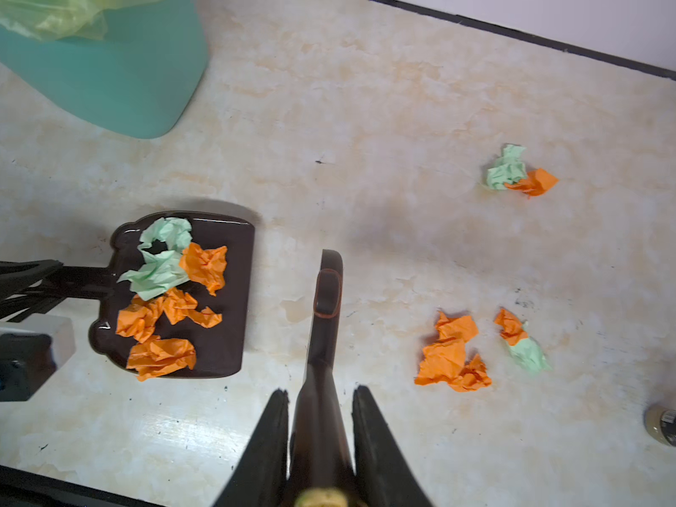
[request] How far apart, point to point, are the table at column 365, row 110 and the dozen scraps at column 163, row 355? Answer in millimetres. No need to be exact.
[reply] ~394 millimeters.
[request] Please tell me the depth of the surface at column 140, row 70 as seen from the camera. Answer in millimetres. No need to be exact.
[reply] ~279 millimeters.
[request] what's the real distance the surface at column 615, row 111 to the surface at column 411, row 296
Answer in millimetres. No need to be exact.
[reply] ~448 millimeters.
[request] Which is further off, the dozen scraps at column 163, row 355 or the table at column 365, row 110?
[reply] The table.
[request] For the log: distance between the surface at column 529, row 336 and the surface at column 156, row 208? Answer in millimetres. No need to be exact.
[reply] ~509 millimeters.
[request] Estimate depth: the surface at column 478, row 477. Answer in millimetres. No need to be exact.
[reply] ~350 millimeters.
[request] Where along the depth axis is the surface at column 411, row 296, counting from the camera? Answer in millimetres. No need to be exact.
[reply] ~379 millimeters.
